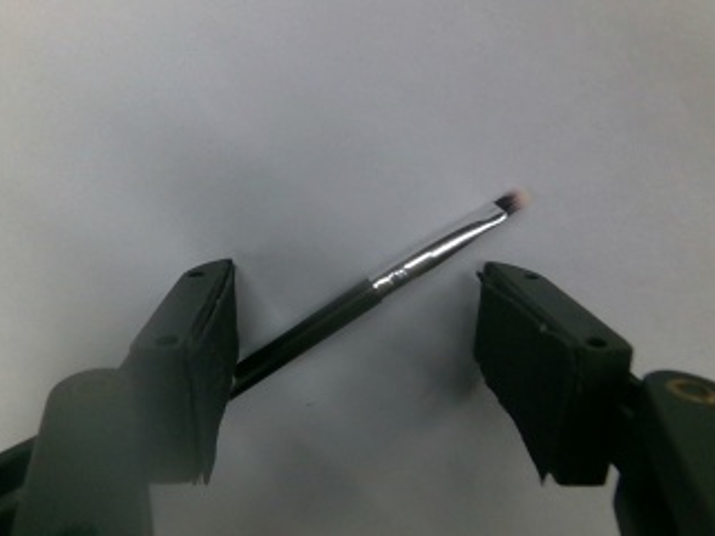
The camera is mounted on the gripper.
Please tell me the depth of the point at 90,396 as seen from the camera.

5.8 centimeters.

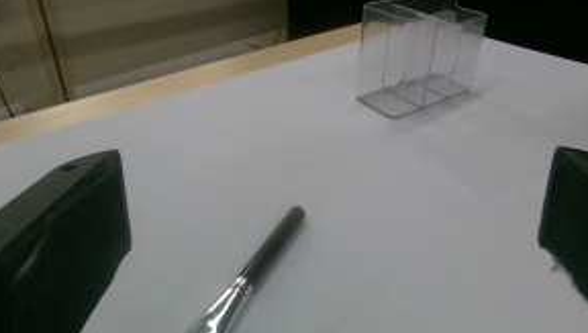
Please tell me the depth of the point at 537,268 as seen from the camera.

28.1 centimeters.

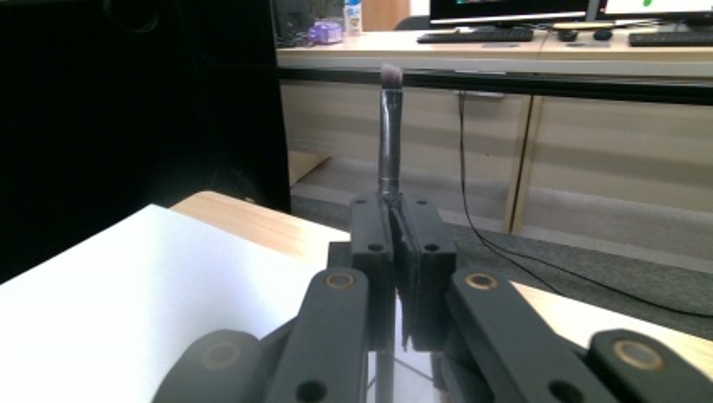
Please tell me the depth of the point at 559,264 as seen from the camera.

138.4 centimeters.

